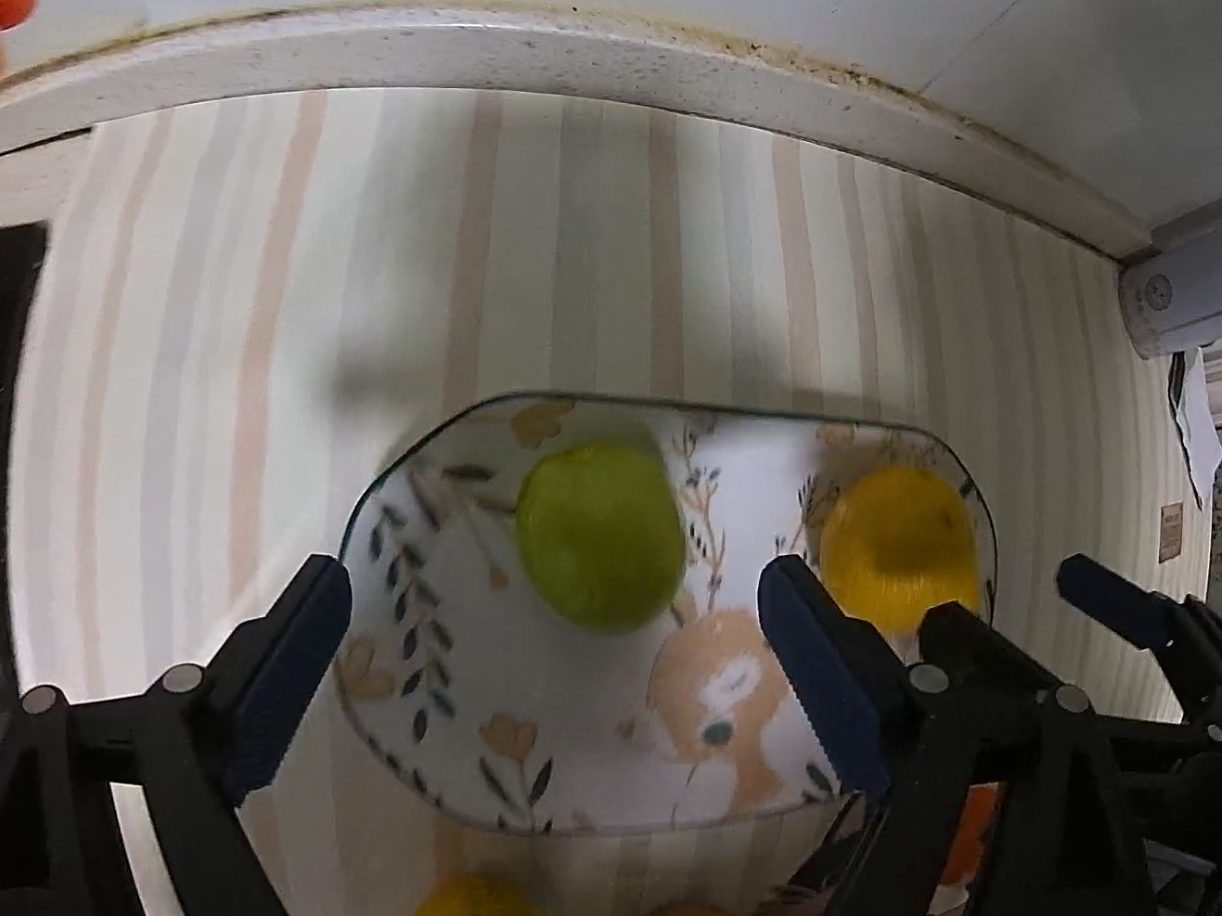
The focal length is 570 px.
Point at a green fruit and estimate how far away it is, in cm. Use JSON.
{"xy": [601, 543], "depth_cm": 15.2}
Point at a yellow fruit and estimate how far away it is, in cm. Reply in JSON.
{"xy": [895, 539], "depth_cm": 15.9}
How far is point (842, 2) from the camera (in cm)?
16.6
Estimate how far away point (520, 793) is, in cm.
17.1
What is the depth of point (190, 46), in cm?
17.8
